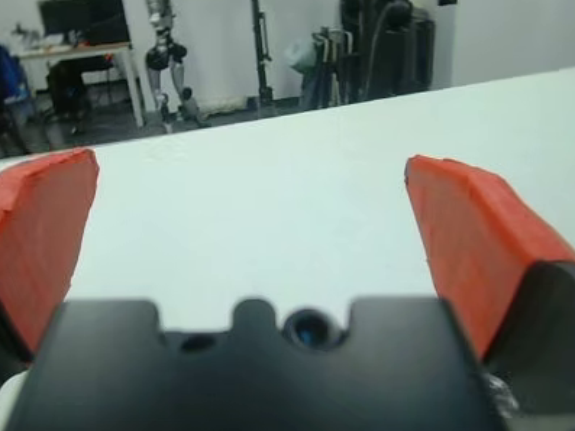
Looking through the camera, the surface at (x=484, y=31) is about 2.55 meters away.
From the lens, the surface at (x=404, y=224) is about 0.35 meters away.
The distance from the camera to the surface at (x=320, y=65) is 2.03 meters.
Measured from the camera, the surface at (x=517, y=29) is 2.56 meters away.
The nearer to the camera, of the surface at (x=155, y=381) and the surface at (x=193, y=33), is the surface at (x=155, y=381).
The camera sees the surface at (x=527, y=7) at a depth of 2.51 meters.
